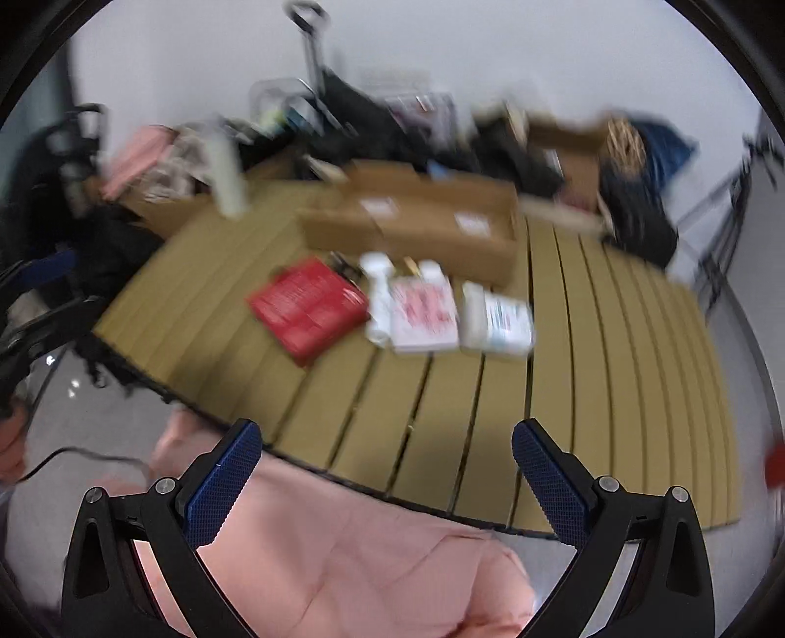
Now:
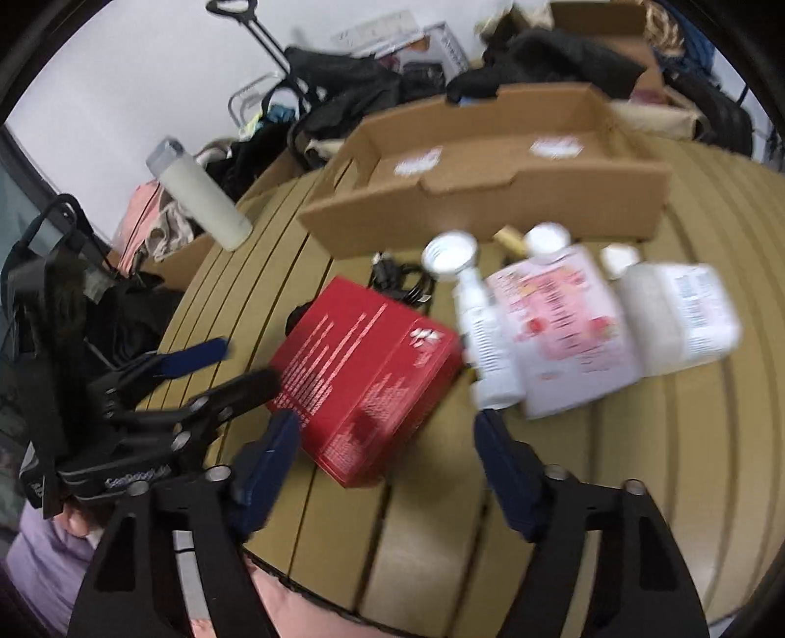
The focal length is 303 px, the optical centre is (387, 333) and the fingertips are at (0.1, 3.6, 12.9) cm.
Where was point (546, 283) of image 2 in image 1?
[421, 290]
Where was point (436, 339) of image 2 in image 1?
[356, 297]
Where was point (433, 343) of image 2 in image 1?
[353, 298]
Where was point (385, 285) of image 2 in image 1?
[334, 268]
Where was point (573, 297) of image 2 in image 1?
[432, 299]
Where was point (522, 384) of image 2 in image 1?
[392, 330]
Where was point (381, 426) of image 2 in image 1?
[319, 328]
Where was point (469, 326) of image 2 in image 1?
[375, 299]
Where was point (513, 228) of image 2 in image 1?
[412, 259]
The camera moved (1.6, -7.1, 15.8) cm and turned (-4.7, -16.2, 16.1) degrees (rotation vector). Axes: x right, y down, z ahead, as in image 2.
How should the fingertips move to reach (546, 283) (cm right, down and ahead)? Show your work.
In image 1: (421, 290)
Lens distortion: too large to triangulate
Estimated depth ≈ 17.2 cm
Right of the camera ≈ 10.1 cm
Down from the camera ≈ -3.2 cm
Offset = (right, down, depth) - fingertips = (10.1, -3.2, 17.2) - (0.1, 3.6, 12.9) = (10.0, -6.8, 4.3) cm
If I closed now, would that point be between the fingertips? no
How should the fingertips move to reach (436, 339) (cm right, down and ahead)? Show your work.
In image 1: (356, 297)
Lens distortion: small
With the camera's turn undone = (356, 297) rotated by (4.7, 16.2, -16.1) degrees = (429, 269)
Disparity in y = 269 - 339 = -70 px
Pixels from centre = 269 - 333 = -64 px
Depth = (focal length × move down - pixels from centre × move ahead) / disparity = (303 × (-7.1) - (-64) × 15.8) / (-70) = (-2151.3 - (-1011.2)) / (-70) = -1140.1 / (-70) = 16.3 cm
Right of the camera = (x - centre x) × depth / focal length = (436 - 387) × 16.3 / 303 = 2.6 cm
Down from the camera = (y - centre y) × depth / focal length = (339 - 333) × 16.3 / 303 = 0.3 cm
Offset = (right, down, depth) - fingertips = (2.6, 0.3, 16.3) - (0.1, 3.6, 12.9) = (2.5, -3.3, 3.4) cm
If I closed now, would that point be between the fingertips? no
